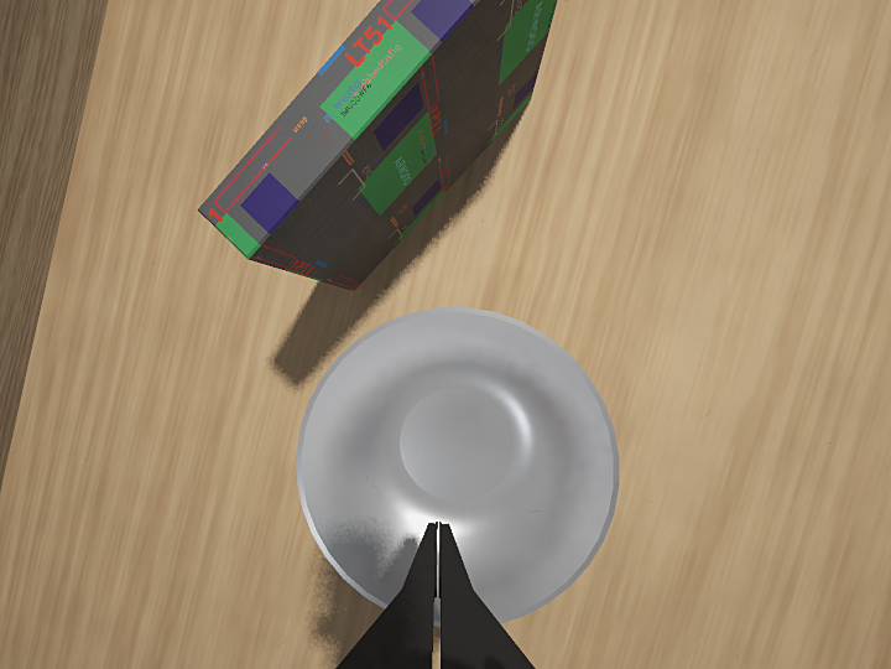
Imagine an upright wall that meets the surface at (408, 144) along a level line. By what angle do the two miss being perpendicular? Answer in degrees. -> Approximately 90 degrees
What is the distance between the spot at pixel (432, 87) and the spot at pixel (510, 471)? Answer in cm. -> Approximately 21.1 centimeters
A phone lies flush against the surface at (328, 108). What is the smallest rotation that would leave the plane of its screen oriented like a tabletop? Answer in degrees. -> Approximately 0 degrees
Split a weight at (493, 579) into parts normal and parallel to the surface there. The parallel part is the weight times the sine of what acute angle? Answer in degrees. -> Approximately 54 degrees
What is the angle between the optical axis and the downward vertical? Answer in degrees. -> Approximately 4 degrees
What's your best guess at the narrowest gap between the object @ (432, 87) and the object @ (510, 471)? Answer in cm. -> Approximately 3.3 centimeters
